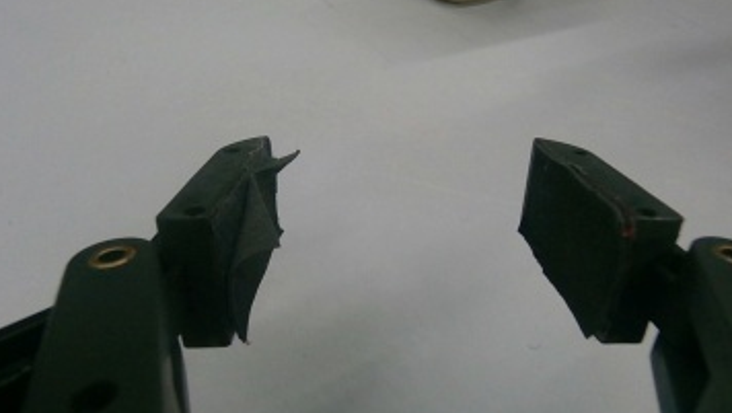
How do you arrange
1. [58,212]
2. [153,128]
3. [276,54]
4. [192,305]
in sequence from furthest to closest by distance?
[276,54] > [153,128] > [58,212] > [192,305]

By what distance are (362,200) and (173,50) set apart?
0.464 ft

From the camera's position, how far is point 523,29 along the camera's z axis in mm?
287

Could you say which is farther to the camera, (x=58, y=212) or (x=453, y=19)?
(x=453, y=19)

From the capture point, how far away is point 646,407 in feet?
0.439

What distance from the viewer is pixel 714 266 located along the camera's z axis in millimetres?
68

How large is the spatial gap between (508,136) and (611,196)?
0.139 m

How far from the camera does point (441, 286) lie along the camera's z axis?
156mm

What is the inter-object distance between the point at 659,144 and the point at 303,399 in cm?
20.9

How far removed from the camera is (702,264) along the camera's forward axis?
69 millimetres

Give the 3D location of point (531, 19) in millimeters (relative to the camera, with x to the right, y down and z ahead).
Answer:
(112, -127, 297)

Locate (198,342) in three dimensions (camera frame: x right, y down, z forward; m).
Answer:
(-0.031, 0.025, 0.084)

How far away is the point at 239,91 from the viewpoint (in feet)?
0.718

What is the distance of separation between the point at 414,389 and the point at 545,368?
43 mm

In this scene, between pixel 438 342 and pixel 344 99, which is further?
pixel 344 99

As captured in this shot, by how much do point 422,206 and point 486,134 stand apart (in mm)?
60

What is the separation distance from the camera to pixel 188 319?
3.23 inches

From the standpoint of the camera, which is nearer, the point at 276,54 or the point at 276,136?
the point at 276,136

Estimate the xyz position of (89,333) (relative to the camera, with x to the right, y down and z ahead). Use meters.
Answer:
(-0.037, 0.017, 0.060)

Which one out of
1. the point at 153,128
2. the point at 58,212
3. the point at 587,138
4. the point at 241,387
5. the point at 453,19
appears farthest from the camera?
the point at 453,19

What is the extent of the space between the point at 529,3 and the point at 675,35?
0.338ft

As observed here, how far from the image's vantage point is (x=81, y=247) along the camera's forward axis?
155 millimetres

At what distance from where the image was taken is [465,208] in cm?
18.1
